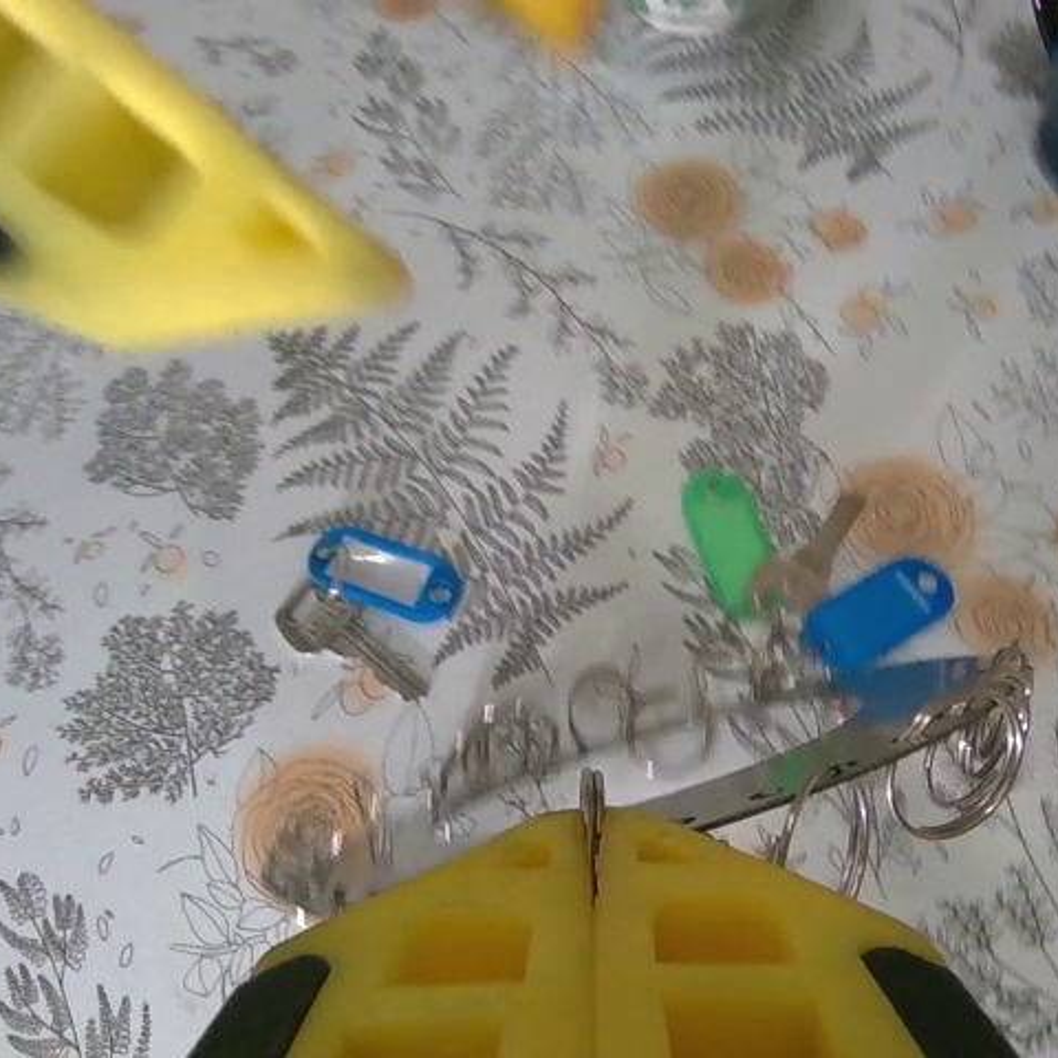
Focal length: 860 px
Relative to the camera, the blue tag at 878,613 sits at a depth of 9.6 in.
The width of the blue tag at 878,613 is 0.8 in.
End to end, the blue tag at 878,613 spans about 1.8 in.
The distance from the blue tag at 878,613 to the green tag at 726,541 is 1.9 in.
